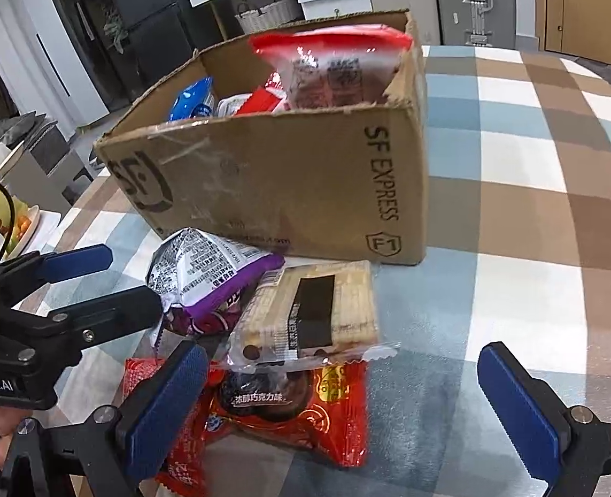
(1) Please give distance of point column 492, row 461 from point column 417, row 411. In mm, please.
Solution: 49 mm.
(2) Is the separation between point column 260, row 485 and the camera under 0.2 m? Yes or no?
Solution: Yes.
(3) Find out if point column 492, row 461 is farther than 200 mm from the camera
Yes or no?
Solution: No.
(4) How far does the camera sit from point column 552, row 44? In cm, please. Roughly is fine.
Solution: 137 cm.
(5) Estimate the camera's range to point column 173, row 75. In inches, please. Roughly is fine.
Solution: 10 in.
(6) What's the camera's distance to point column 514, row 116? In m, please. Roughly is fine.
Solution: 0.27 m.
